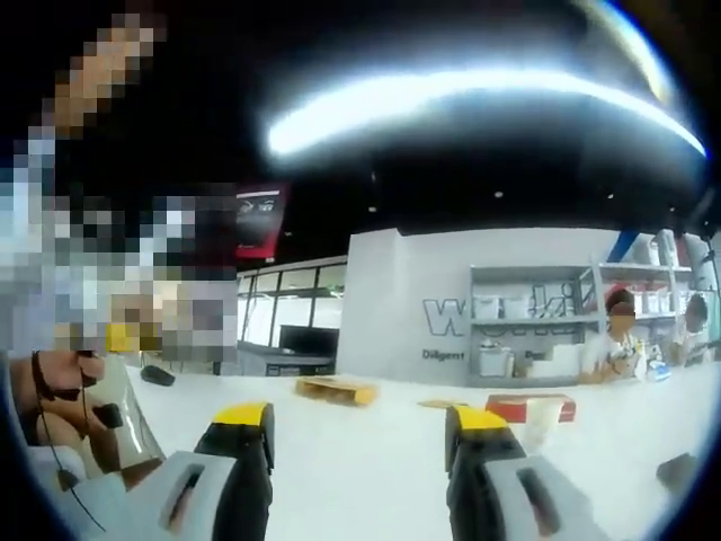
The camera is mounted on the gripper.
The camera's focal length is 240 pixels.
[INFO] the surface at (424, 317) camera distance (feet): 9.4
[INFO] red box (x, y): (521, 408)
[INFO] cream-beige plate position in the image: No cream-beige plate visible
